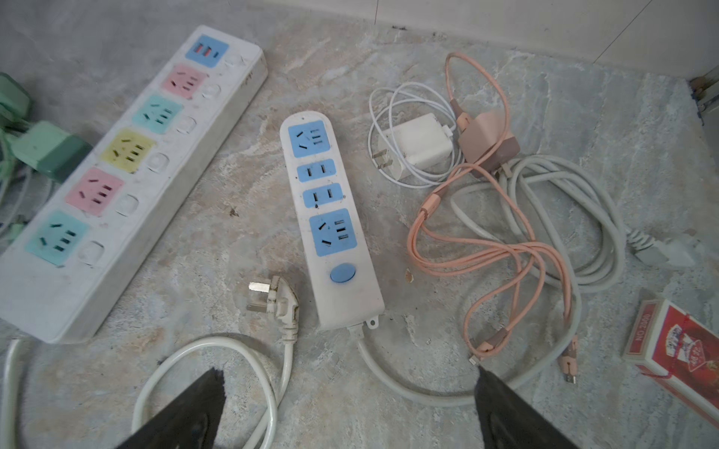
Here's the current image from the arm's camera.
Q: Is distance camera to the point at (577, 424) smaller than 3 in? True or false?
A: false
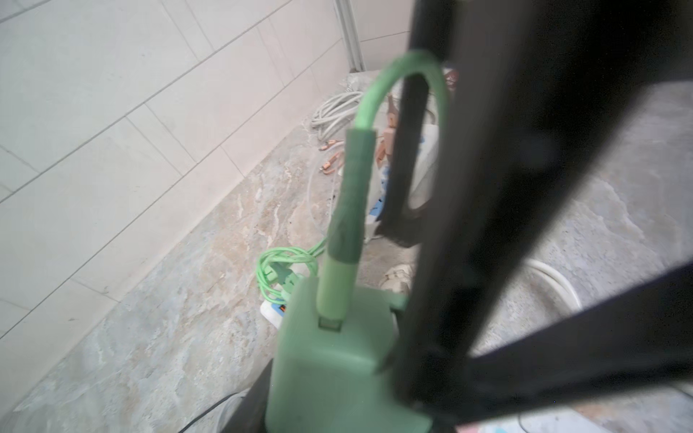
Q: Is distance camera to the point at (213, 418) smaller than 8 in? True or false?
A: false
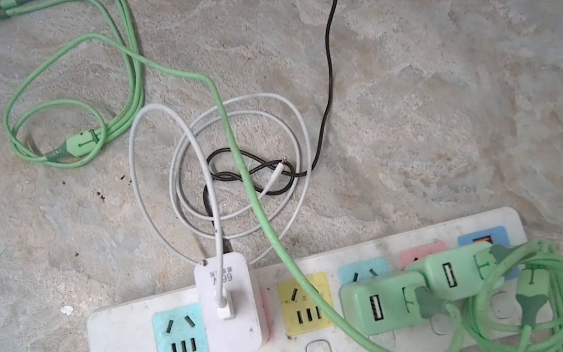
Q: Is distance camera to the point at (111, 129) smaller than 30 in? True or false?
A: true
